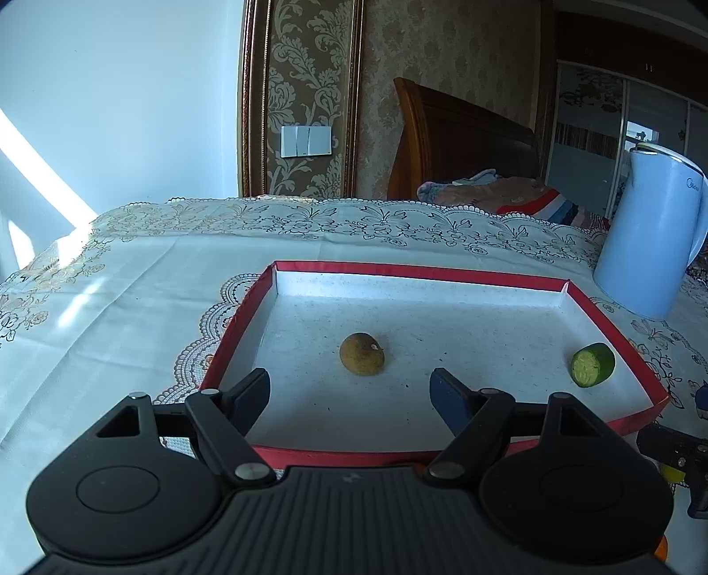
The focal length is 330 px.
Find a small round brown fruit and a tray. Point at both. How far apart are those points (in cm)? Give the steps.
Small round brown fruit: pixel (359, 352), depth ≈ 21.1 cm
Tray: pixel (509, 332), depth ≈ 27.3 cm
Difference across the image ≈ 13.7 cm
Depth difference = 27.3 − 21.1 = 6.2 cm
Total distance = √(difference across the image² + depth difference²) = √(13.7² + 6.2²) = 15.0 cm
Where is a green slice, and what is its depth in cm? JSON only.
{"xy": [593, 364], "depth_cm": 20.0}
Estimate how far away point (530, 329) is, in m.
0.277
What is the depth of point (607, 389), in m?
0.208
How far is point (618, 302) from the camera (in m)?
0.345
